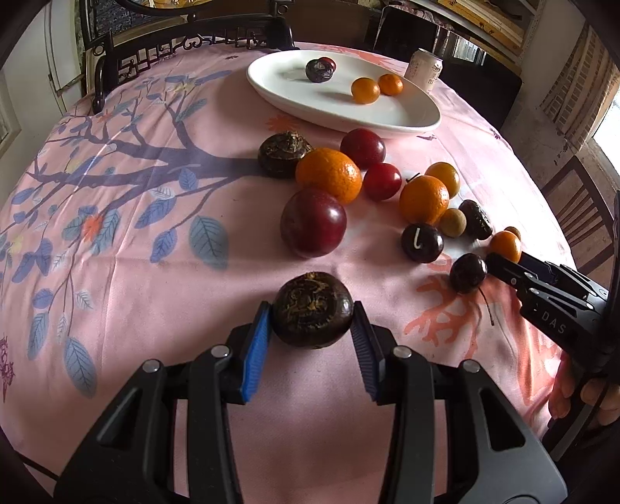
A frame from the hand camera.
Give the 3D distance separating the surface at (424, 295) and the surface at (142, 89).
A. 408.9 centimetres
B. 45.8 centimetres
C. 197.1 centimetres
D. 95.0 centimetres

B.

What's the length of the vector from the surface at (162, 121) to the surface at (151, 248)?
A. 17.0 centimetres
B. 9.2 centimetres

A.

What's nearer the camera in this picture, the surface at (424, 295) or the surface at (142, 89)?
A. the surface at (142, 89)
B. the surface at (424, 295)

B.

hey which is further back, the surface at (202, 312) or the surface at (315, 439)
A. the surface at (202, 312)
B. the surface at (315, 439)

A.

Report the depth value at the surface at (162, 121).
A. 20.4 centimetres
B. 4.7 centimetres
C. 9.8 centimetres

A.

